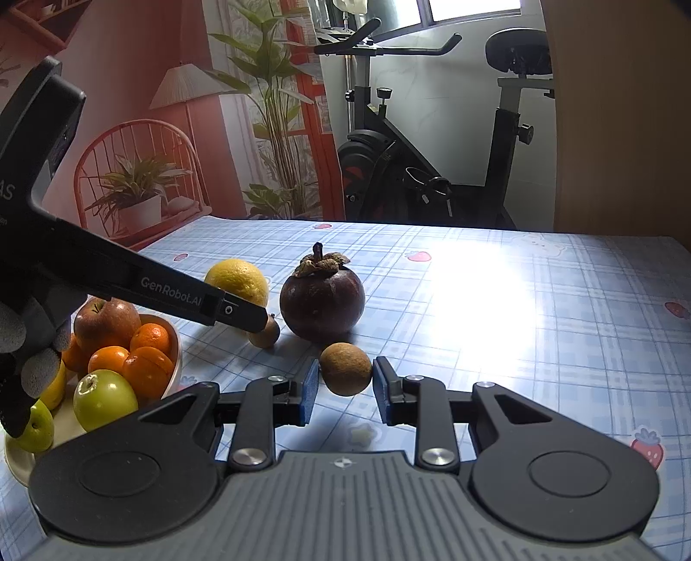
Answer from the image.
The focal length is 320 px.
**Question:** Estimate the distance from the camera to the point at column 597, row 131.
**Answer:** 0.298 m

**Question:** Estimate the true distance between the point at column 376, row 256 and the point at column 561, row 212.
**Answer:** 0.315 m

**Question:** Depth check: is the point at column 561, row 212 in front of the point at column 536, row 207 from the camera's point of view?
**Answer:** yes

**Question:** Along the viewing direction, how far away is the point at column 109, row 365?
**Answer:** 0.186 m

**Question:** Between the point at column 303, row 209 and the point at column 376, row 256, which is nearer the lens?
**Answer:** the point at column 376, row 256

